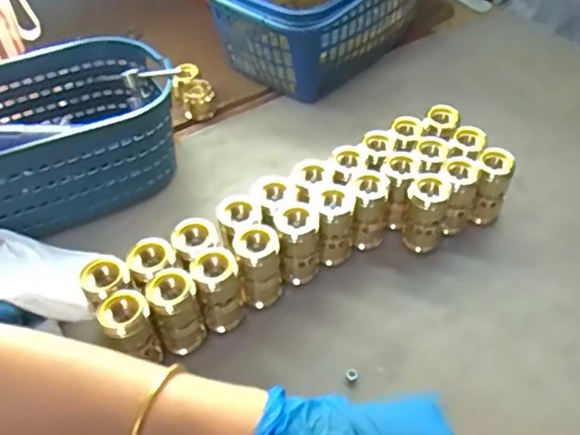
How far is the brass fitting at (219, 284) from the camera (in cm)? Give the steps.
Edge pixels: (206, 248), (232, 330)
Actual size ≈ 6.1 cm
Size in pixels = √((232 − 206)² + (330 − 248)²) = 86 px
Focal length ≈ 580 px
Distance from the camera = focal length × actual size / size in pixels = 580 × 6.1 / 86 = 41.1 cm
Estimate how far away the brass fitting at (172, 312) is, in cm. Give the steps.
Edge pixels: (163, 269), (192, 352)
Actual size ≈ 6.1 cm
Size in pixels = √((192 − 163)² + (352 − 269)²) = 88 px
Distance from the camera = focal length × actual size / size in pixels = 580 × 6.1 / 88 = 40.2 cm
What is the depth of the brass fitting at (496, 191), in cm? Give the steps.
Edge pixels: (498, 147), (489, 225)
Actual size ≈ 6.5 cm
Size in pixels = √((498 − 489)² + (225 − 147)²) = 79 px
Distance from the camera = focal length × actual size / size in pixels = 580 × 6.5 / 79 = 47.7 cm
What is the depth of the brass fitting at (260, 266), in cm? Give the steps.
Edge pixels: (251, 225), (270, 305)
Actual size ≈ 6.2 cm
Size in pixels = √((270 − 251)² + (305 − 225)²) = 82 px
Distance from the camera = focal length × actual size / size in pixels = 580 × 6.2 / 82 = 43.9 cm
